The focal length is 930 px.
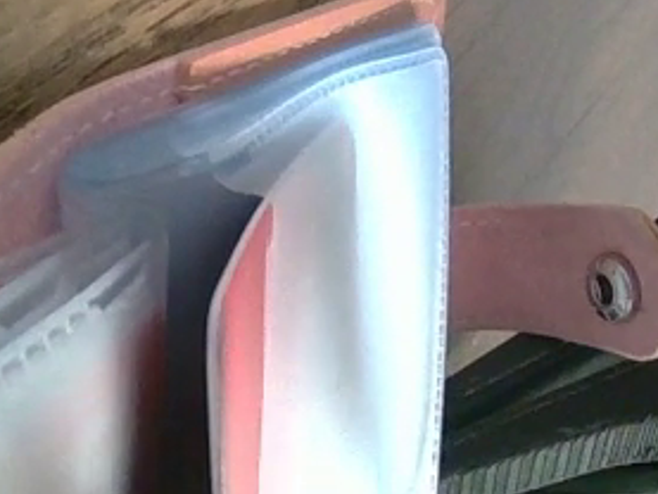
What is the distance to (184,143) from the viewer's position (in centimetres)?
8.4

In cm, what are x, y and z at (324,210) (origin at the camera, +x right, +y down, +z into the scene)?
(-0.1, -0.4, 10.9)

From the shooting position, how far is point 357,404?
12.4 cm

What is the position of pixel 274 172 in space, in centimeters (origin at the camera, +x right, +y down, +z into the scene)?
(-0.6, -0.8, 9.7)

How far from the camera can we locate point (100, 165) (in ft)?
0.253

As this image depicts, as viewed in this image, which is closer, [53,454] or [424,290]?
[53,454]

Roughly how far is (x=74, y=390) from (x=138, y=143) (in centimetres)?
2.2

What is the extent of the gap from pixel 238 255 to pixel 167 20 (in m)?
0.023

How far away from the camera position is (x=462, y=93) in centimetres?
15.8

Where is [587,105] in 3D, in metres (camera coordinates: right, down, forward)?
(0.064, -0.035, 0.241)

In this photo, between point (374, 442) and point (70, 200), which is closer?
point (70, 200)

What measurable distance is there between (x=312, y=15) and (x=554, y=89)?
11.7 cm

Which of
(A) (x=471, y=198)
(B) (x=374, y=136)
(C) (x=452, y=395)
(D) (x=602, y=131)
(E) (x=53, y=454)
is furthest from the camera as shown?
(D) (x=602, y=131)

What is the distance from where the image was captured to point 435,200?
13.1 cm

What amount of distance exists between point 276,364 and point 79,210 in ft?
0.125

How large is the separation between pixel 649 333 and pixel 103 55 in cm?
8.7

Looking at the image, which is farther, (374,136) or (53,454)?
(374,136)

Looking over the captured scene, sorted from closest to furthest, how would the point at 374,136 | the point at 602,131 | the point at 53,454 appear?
the point at 53,454, the point at 374,136, the point at 602,131

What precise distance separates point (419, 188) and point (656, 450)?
0.050m

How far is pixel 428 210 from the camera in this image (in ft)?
0.424

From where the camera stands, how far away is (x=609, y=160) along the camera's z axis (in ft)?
0.925

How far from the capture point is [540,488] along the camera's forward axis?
151 millimetres

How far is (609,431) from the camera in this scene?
0.439ft
